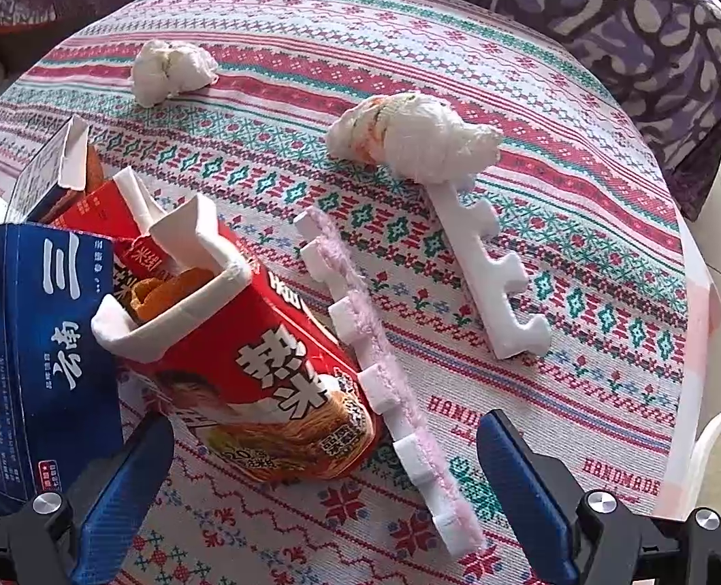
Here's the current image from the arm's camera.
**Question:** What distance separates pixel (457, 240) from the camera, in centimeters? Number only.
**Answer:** 17.3

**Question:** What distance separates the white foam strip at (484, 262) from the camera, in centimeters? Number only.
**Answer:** 16.5

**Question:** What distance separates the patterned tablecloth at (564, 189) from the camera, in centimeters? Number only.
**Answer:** 19.9

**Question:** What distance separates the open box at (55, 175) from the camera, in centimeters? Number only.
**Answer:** 15.5

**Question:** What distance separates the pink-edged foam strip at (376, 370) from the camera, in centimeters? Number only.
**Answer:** 13.9

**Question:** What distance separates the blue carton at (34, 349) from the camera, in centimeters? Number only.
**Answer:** 10.6

